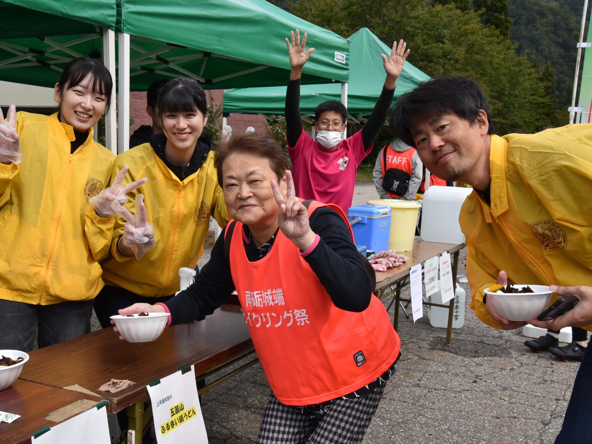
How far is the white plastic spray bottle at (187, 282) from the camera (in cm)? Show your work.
Edges: (180, 267), (177, 294)
Real size ≈ 12.4 cm
Size in the image = √((180 - 177)² + (294 - 267)²) = 27 px
Focal length ≈ 490 px
Depth = focal length · real size / size in the image = 490 · 12.4 / 27 = 225.0 cm
